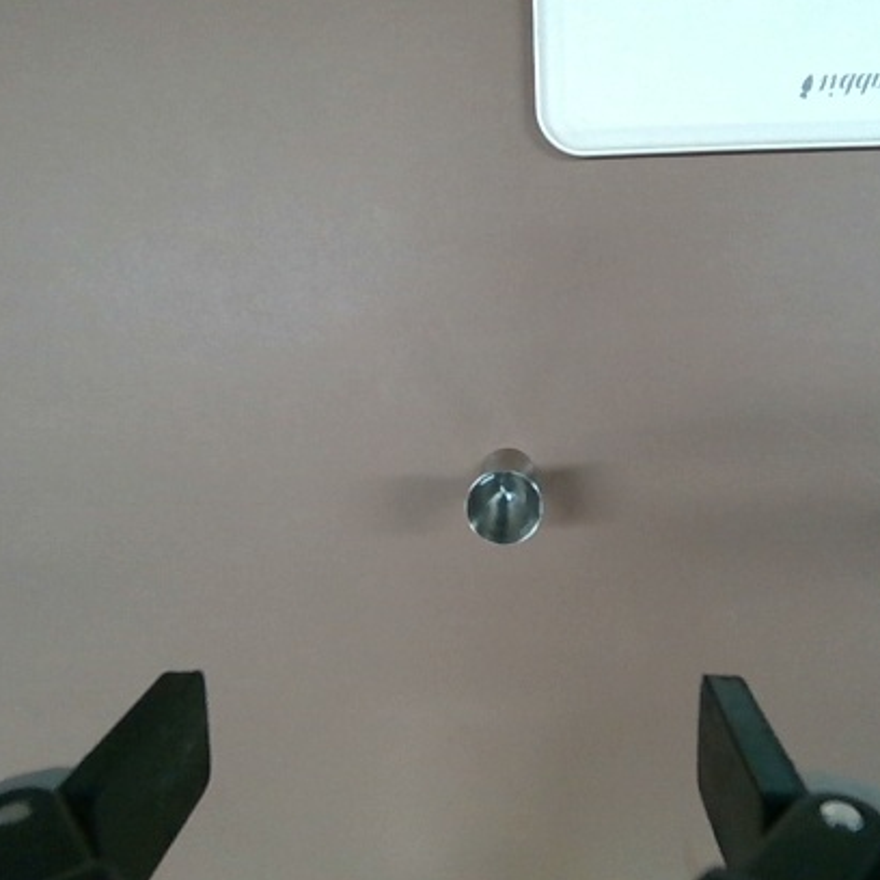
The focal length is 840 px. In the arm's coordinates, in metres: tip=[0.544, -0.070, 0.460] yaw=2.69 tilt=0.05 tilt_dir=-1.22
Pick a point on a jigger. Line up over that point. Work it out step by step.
Jigger: at (505, 505)
Spot straight below the gripper: (508, 475)
Error right in the picture: about -0.002 m
Error up in the picture: about -0.019 m
Picture right, in the arm's axes = (cos(yaw), sin(yaw)) = (cos(2.69), sin(2.69)) = (-0.900, 0.436)
Picture up, in the arm's axes = (-sin(yaw), cos(yaw)) = (-0.436, -0.900)
Move = error right * picture right + error up * picture up = -0.002 * (-0.900, 0.436) + (-0.019) * (-0.436, -0.900) = (0.010, 0.016) m
New position = tip + move = (0.544, -0.070) + (0.010, 0.016) = (0.554, -0.054) m
Distance to move = sqrt(0.010^2 + 0.016^2) = 0.019 m
Lined up to begin with (within 0.02 m)? 0.019 < 0.02, so yes
